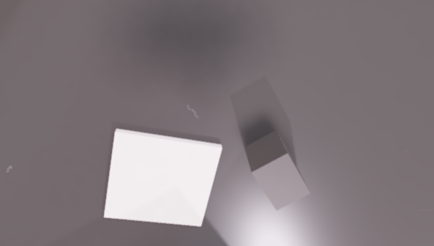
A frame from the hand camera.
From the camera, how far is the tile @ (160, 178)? 19.2cm
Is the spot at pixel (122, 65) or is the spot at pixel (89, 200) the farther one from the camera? the spot at pixel (89, 200)
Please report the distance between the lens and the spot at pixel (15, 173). 18.7cm
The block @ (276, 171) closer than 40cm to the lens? yes
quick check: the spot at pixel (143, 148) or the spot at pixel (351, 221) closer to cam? the spot at pixel (143, 148)
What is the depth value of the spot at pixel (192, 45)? 16.4cm
